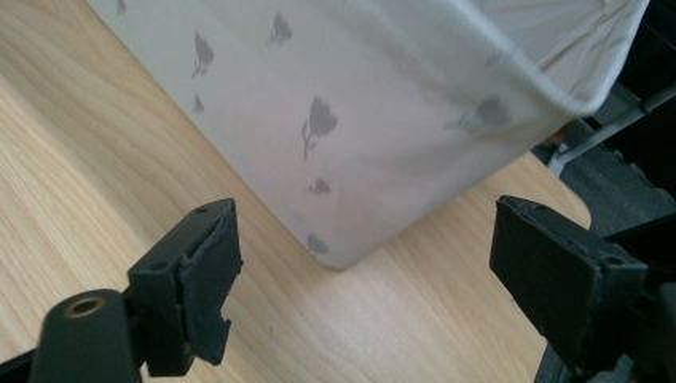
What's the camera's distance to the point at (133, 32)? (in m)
0.257

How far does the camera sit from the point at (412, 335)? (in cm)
26.3

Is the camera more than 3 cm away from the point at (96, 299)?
Yes

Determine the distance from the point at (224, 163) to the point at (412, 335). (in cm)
19.6

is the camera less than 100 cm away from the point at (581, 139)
No

